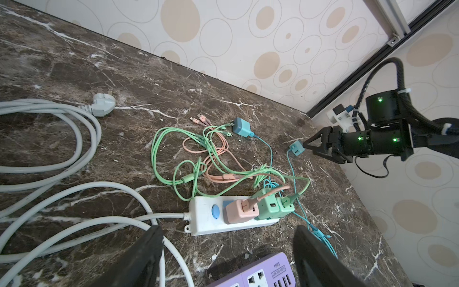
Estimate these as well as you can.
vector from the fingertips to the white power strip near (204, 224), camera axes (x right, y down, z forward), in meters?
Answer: (-0.034, 0.065, 0.152)
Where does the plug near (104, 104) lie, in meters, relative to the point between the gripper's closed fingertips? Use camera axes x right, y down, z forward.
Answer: (-0.209, -0.113, 0.180)
